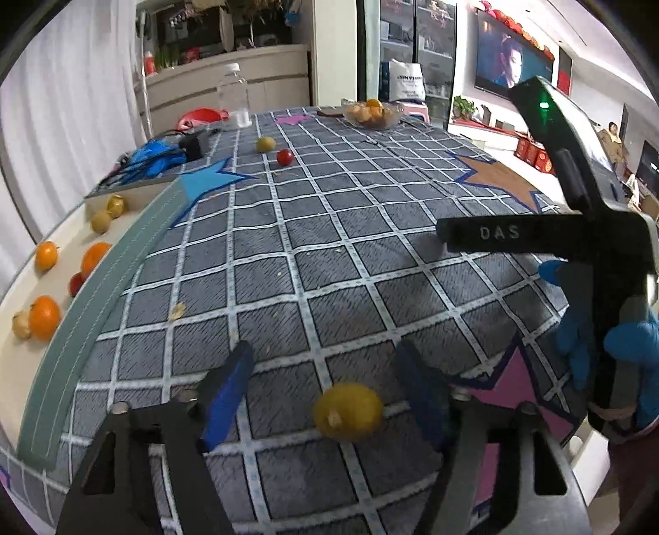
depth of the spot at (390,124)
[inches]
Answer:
approximately 16.2in
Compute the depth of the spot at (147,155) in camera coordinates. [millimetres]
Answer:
approximately 325mm
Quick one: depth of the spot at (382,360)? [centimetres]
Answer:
approximately 12.0cm
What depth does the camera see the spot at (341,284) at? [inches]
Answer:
approximately 6.1in
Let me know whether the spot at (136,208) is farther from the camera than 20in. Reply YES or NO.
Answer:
NO
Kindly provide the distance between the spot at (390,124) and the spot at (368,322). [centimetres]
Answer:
approximately 44.0cm
